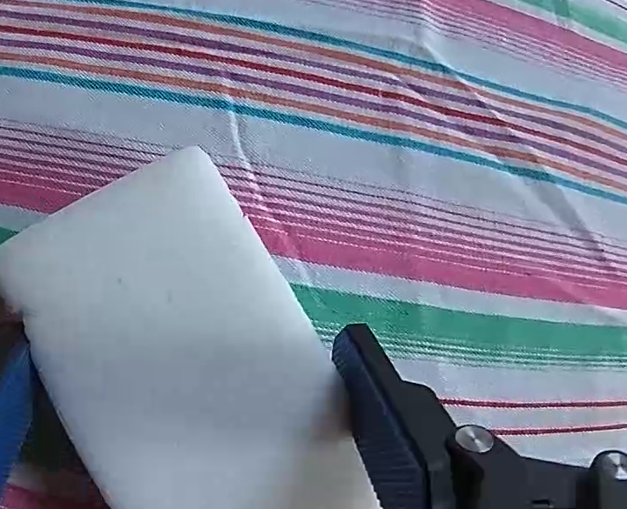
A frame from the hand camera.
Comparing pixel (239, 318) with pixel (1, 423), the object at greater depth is pixel (239, 318).
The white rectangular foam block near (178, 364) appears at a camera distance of 11 centimetres.
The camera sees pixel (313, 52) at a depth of 16 centimetres.
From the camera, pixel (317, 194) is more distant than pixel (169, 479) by 4 centimetres.
